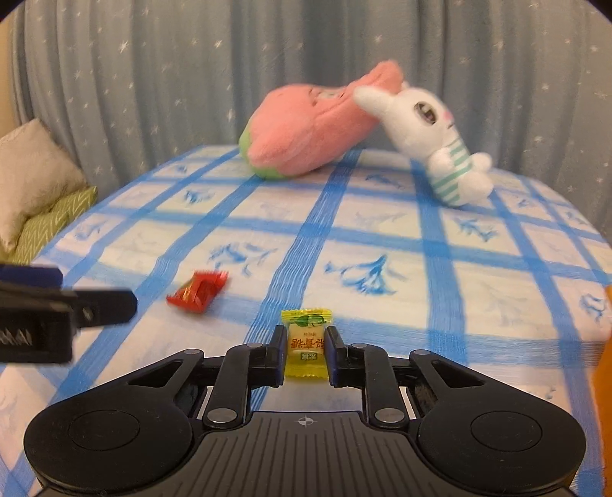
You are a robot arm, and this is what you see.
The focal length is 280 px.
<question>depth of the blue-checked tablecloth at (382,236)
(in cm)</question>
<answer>roughly 26.6 cm</answer>
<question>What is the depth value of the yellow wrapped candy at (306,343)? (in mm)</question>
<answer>roughly 139 mm</answer>
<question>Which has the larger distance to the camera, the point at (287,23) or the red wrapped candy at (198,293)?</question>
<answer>the point at (287,23)</answer>
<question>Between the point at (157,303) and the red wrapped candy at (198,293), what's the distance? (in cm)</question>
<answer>roughly 4.3 cm</answer>
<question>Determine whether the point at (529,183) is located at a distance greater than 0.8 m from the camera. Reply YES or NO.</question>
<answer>NO</answer>
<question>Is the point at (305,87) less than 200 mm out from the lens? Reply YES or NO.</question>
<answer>NO</answer>
